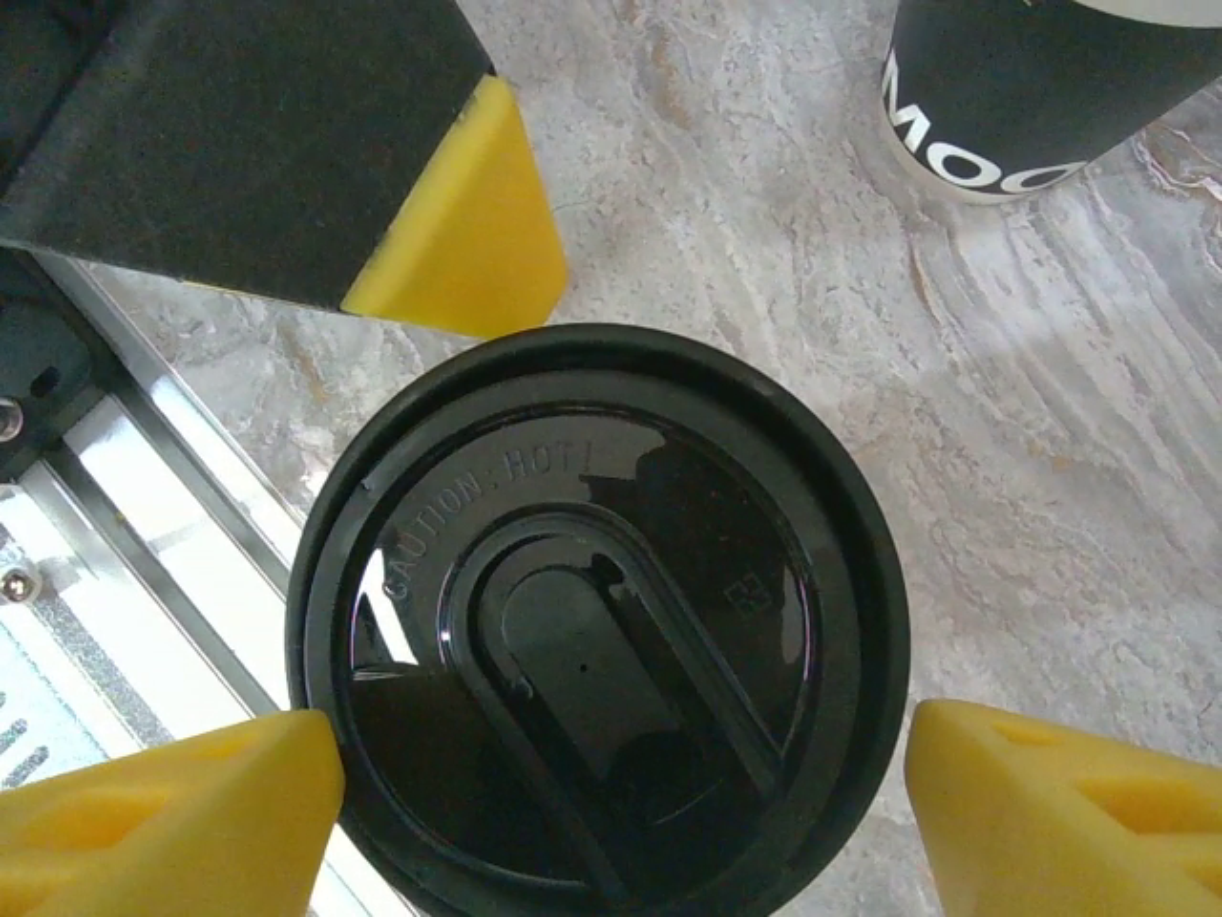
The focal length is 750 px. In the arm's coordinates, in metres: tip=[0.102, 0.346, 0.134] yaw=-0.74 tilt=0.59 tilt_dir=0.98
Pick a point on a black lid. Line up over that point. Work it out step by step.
Black lid: pixel (600, 612)
Going straight down, the gripper lands at: (622, 739)
Gap right in the picture ≈ -0.003 m
Gap up in the picture ≈ 0.016 m
Picture right, in the arm's axes = (cos(yaw), sin(yaw)) = (cos(-0.74), sin(-0.74)) = (0.738, -0.674)
Picture up, in the arm's axes = (-sin(yaw), cos(yaw)) = (0.674, 0.738)
Move = gap right × picture right + gap up × picture up = -0.003 × (0.738, -0.674) + 0.016 × (0.674, 0.738) = (0.009, 0.014) m
Target = tip + move = (0.102, 0.346) + (0.009, 0.014) = (0.111, 0.360) m
Distance to move = √(0.009² + 0.014²) = 0.017 m
Lined up before moving (within 0.02 m)? 0.017 < 0.02, so yes
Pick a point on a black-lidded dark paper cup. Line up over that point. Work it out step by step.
Black-lidded dark paper cup: pixel (1007, 94)
Going straight down, the gripper lands at: (622, 739)
Gap right in the picture ≈ 0.081 m
Gap up in the picture ≈ 0.121 m
Picture right, in the arm's axes = (cos(yaw), sin(yaw)) = (cos(-0.74), sin(-0.74)) = (0.738, -0.674)
Picture up, in the arm's axes = (-sin(yaw), cos(yaw)) = (0.674, 0.738)
Move = gap right × picture right + gap up × picture up = 0.081 × (0.738, -0.674) + 0.121 × (0.674, 0.738) = (0.141, 0.035) m
Target = tip + move = (0.102, 0.346) + (0.141, 0.035) = (0.243, 0.381) m
Distance to move = √(0.141² + 0.035²) = 0.145 m
Lined up before moving (within 0.02 m)? 0.145 ≥ 0.02, so no
